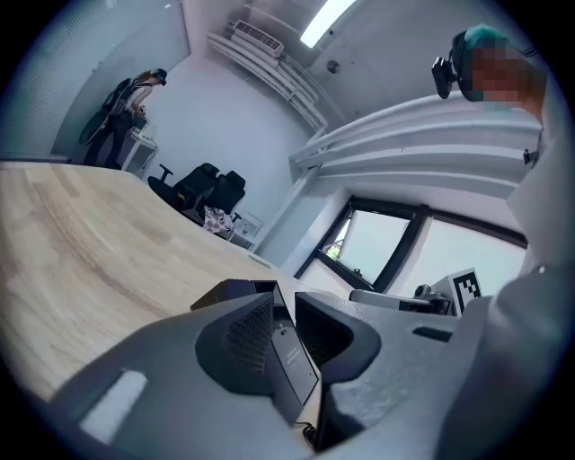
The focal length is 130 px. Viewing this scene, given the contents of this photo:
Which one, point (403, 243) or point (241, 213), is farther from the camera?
point (241, 213)

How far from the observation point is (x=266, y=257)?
203.5 centimetres

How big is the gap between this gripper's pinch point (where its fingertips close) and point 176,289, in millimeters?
208

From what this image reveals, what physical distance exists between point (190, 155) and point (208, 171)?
1.582 feet

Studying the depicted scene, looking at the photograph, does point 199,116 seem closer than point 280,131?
Yes

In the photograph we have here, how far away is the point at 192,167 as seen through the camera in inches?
71.57

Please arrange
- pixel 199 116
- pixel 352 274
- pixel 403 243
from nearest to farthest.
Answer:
pixel 403 243 < pixel 352 274 < pixel 199 116

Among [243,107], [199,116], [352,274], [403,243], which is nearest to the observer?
[403,243]

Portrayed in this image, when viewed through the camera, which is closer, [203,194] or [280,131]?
[203,194]

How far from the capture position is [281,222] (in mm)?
2229

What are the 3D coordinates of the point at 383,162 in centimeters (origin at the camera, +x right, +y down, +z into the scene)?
(97.7, -66.6, 113.2)

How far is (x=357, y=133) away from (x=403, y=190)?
0.663m

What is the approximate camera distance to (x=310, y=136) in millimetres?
2406

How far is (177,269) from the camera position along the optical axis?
21.7cm

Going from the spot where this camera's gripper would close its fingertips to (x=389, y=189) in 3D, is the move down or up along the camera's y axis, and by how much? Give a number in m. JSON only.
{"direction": "up", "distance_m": 0.423}

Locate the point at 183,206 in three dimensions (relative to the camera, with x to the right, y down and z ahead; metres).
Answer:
(-1.222, -0.256, 1.383)

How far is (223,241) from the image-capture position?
0.508 meters

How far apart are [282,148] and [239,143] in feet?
2.543

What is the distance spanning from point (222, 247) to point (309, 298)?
1.439 feet

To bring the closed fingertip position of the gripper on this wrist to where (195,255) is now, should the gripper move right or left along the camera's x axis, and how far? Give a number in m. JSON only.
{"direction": "left", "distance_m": 0.236}

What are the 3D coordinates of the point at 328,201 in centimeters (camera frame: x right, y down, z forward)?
(51.0, -32.0, 160.9)

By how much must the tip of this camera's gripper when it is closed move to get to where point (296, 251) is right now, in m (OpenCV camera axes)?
(0.115, 0.229, 1.508)

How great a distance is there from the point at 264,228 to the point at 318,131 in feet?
6.061

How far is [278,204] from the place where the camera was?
99.92 inches

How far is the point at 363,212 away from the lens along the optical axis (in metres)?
1.596

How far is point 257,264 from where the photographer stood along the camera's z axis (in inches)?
21.08

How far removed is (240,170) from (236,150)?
343 mm
